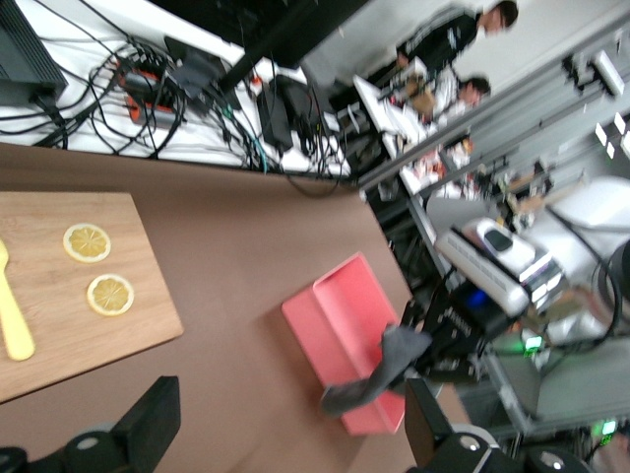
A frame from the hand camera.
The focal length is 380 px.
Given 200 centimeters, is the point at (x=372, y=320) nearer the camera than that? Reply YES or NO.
YES

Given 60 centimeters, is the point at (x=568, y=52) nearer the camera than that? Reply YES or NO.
NO

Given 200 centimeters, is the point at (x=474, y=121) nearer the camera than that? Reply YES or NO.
YES

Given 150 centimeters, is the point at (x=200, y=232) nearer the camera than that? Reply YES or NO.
YES

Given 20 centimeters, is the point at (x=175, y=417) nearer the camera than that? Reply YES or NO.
YES

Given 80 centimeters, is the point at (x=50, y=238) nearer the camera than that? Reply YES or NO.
YES

